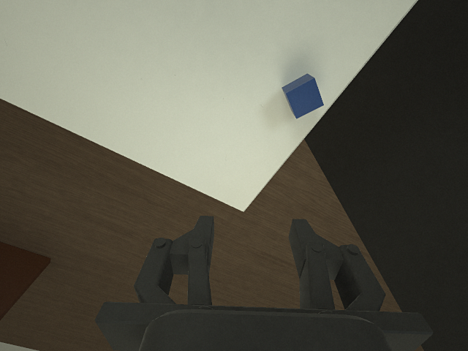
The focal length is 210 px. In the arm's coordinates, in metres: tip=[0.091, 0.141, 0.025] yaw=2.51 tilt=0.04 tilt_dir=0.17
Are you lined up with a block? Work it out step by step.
Block: pixel (303, 96)
Going straight down, the gripper lands at: (249, 146)
Gap right in the picture ~ 0.034 m
Gap up in the picture ~ 0.048 m
Picture right, in the arm's axes = (cos(yaw), sin(yaw)) = (cos(2.51), sin(2.51)) = (-0.807, 0.590)
Picture up, in the arm's axes = (-sin(yaw), cos(yaw)) = (-0.590, -0.807)
Move = gap right * picture right + gap up * picture up = 0.034 * (-0.807, 0.590) + 0.048 * (-0.590, -0.807) = (-0.056, -0.019) m
Target = tip + move = (0.091, 0.141) + (-0.056, -0.019) = (0.035, 0.122) m
Length of the move = sqrt((-0.056)**2 + (-0.019)**2) = 0.059 m
Lined up (within 0.02 m)? 0.059 >= 0.02, so no
